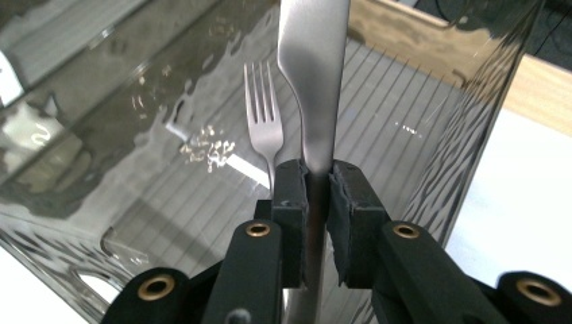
> What is the depth value of the fork near <263, 127>?
~20.8 centimeters
> what's the real distance the spot at <109, 147> to the knife near <313, 74>
~12.3 centimeters
> Could you work out the distance between the fork near <263, 127> and the spot at <425, 195>?
~11.2 centimeters
> What distance separates the knife near <313, 74> from the camera?
~8.4 centimeters
